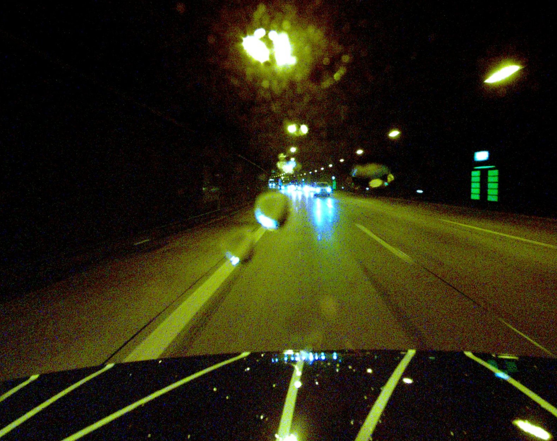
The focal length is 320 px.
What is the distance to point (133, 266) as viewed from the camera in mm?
7604

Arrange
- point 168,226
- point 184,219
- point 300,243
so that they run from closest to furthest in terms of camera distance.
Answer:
point 300,243 < point 168,226 < point 184,219

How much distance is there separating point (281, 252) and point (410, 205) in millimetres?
18035

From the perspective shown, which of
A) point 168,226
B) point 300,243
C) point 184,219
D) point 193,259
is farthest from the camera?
point 184,219

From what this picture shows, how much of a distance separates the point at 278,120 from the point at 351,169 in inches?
1829

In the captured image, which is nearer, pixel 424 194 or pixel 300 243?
pixel 300 243

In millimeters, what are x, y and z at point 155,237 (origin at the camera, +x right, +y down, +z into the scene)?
(-3989, 510, 10981)

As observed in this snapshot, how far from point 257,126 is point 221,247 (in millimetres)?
10986

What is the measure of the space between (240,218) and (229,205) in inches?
260

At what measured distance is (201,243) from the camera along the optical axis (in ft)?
33.9

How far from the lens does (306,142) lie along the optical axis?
24905 millimetres

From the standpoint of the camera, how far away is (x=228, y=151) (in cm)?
2147

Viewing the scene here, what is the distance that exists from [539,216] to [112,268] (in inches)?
619

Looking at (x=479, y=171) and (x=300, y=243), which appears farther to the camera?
(x=479, y=171)

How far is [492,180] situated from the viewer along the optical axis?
17.2 meters

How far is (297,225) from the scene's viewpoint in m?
13.4

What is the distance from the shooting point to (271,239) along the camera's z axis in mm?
10428

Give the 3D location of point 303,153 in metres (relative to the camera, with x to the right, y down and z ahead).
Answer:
(2.76, -7.28, 34.03)

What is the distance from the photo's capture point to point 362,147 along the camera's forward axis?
88.8ft

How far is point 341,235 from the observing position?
10775 mm

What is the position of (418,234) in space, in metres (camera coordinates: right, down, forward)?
(4.60, 0.47, 10.29)

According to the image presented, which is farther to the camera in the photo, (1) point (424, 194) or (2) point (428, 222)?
(1) point (424, 194)

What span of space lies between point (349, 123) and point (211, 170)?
8269 millimetres
